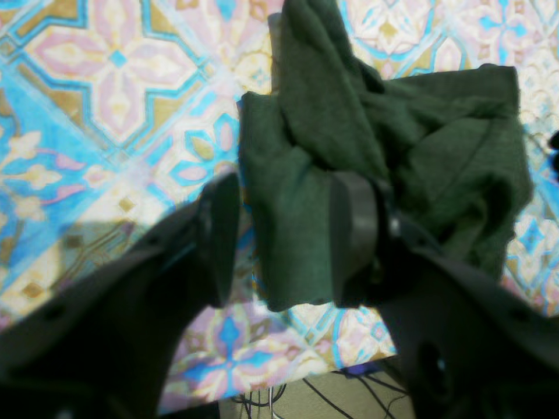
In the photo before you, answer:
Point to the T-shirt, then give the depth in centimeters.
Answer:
(441,152), 20.8 centimeters

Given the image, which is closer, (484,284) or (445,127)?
(484,284)

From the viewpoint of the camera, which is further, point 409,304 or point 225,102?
point 225,102

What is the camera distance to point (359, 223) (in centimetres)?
8.8

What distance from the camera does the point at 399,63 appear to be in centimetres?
24.4

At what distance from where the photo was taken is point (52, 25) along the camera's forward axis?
0.574ft

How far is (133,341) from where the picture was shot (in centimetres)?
7.2

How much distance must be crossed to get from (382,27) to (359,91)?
0.221 ft

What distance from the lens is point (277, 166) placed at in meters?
0.195

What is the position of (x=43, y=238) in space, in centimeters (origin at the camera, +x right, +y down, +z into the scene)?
(-13.0, 1.6, 18.1)

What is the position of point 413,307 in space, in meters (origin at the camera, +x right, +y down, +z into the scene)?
(0.036, 0.026, 0.082)

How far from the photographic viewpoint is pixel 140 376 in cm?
7.4

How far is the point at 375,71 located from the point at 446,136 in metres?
0.068

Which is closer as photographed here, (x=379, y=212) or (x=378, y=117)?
(x=379, y=212)

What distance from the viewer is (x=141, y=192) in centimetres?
19.4

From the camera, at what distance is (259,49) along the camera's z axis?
0.210m

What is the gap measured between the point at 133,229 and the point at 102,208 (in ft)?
0.068

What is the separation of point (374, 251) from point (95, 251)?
0.551 ft
